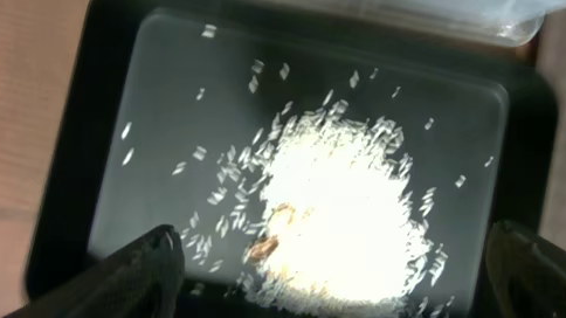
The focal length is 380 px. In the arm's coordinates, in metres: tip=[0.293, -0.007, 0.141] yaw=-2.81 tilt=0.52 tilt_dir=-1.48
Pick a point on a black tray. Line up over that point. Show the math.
Black tray: at (147, 61)
Spot straight below the gripper: (298, 173)
Gap right in the image: about -0.094 m
Gap up in the image: about 0.069 m
Image right, in the arm's axes = (cos(yaw), sin(yaw)) = (cos(-2.81), sin(-2.81)) = (-0.946, -0.326)
Image up, in the arm's axes = (-sin(yaw), cos(yaw)) = (0.326, -0.946)
Move = gap right * image right + gap up * image up = -0.094 * (-0.946, -0.326) + 0.069 * (0.326, -0.946) = (0.111, -0.035) m
Target = tip + move = (0.293, -0.007) + (0.111, -0.035) = (0.404, -0.042) m
Distance to move = sqrt(0.111^2 + (-0.035)^2) = 0.116 m
Lined up to begin with (within 0.02 m)? 0.116 >= 0.02, so no
